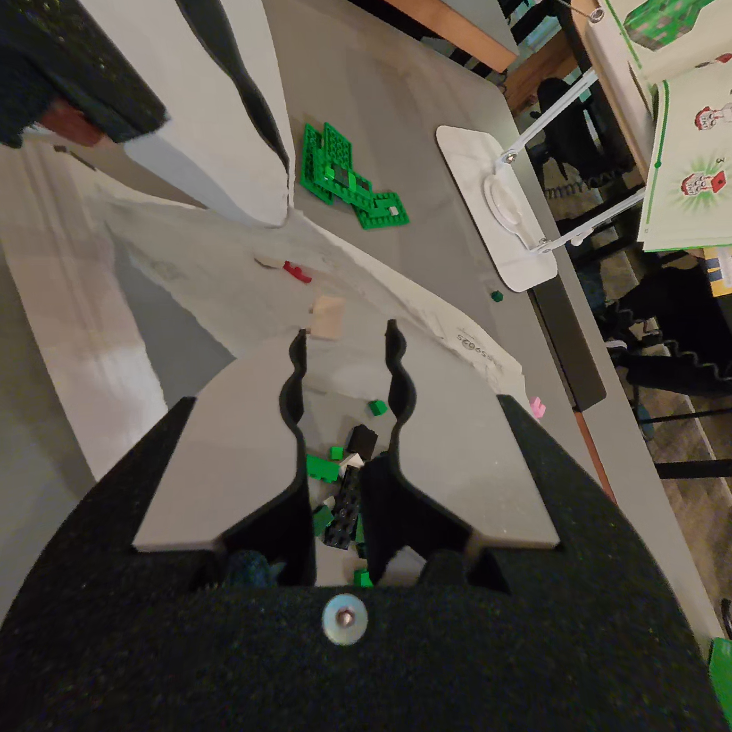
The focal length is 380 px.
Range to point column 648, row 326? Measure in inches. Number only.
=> 103.4
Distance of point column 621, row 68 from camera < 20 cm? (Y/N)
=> N.
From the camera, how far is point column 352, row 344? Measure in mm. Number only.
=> 145
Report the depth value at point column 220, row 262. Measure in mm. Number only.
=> 197
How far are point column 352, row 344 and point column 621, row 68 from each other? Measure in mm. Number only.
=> 429
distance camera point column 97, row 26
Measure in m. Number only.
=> 0.056
